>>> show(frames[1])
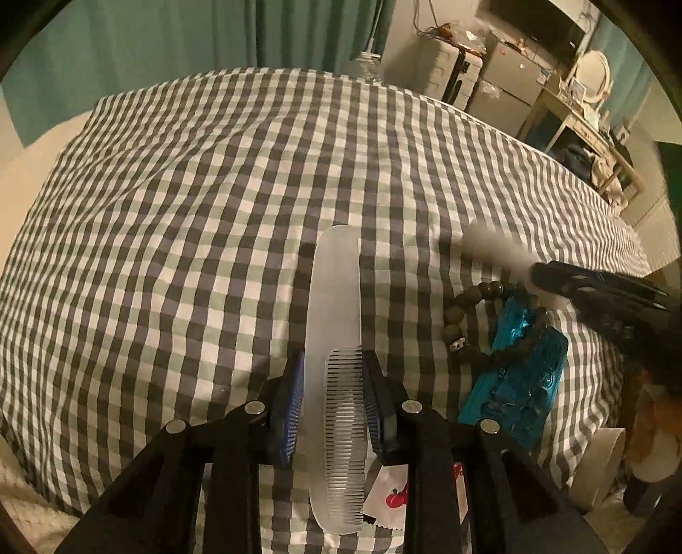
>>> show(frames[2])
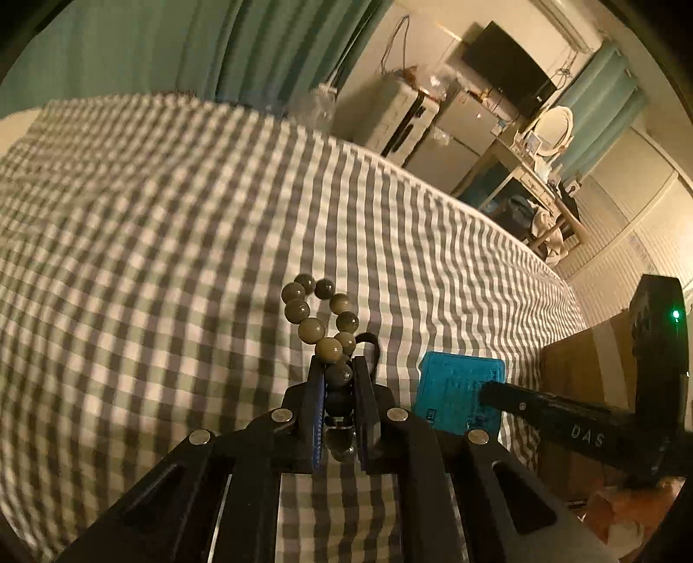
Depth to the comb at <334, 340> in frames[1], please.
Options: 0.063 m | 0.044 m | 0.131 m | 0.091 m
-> 0.131 m
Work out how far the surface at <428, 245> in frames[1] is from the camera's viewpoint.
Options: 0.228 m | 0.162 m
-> 0.162 m
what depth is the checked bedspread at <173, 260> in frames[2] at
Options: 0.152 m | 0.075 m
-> 0.152 m
